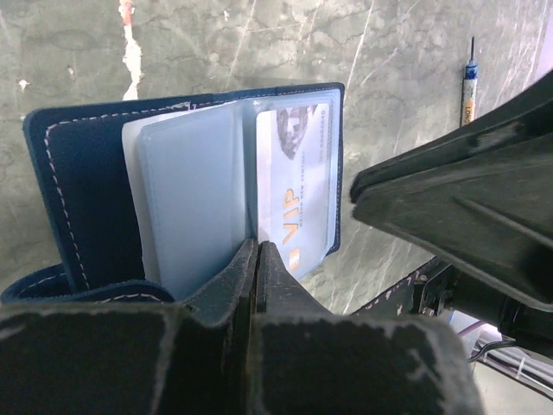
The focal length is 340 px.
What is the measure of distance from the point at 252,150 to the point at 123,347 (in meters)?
0.107

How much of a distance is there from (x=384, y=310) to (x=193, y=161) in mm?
256

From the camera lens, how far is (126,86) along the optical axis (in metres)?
0.114

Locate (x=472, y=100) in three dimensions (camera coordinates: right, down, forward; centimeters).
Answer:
(18.4, -10.2, 31.4)

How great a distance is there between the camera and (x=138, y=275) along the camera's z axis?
0.116 metres

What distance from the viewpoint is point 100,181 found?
0.104 metres

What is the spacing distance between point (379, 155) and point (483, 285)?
239 mm

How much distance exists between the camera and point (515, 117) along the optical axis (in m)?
0.125

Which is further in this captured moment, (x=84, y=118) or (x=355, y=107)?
(x=355, y=107)

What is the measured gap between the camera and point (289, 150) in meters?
0.147

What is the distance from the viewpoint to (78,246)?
0.103m

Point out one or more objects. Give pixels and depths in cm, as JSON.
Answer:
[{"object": "white card", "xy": [298, 173], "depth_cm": 15.7}, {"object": "syringe", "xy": [467, 86], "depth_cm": 31.0}]

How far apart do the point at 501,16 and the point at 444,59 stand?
0.134 metres

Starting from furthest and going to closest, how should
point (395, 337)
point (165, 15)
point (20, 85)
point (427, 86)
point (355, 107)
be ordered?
point (427, 86) > point (355, 107) > point (165, 15) > point (20, 85) > point (395, 337)

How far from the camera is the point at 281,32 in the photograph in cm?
15.4

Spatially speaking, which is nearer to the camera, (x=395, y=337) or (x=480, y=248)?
(x=395, y=337)

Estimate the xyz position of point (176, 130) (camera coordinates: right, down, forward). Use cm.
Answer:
(-3.1, -2.5, 10.7)

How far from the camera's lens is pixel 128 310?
1.35 inches
